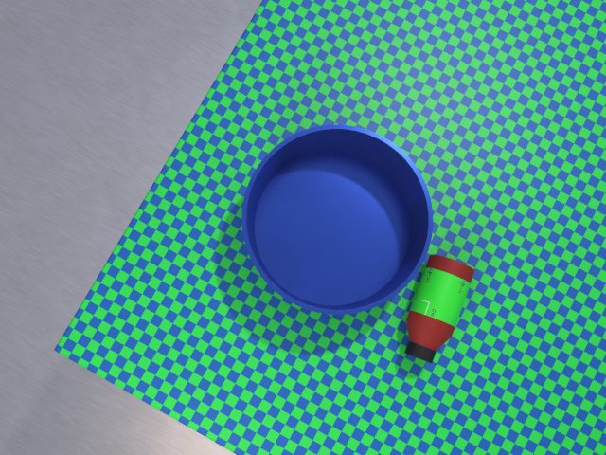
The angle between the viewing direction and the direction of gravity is 7 degrees.
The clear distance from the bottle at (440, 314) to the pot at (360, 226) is 1.6 cm.
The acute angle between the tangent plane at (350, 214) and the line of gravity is 90 degrees.
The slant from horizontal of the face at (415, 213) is 85 degrees.
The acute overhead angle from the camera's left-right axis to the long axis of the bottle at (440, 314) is 69 degrees.
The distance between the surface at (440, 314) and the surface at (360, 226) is 12.8 cm.
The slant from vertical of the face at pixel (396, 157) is 3 degrees.
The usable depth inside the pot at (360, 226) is 7.3 cm.
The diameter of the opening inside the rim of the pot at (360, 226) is 17.8 cm.
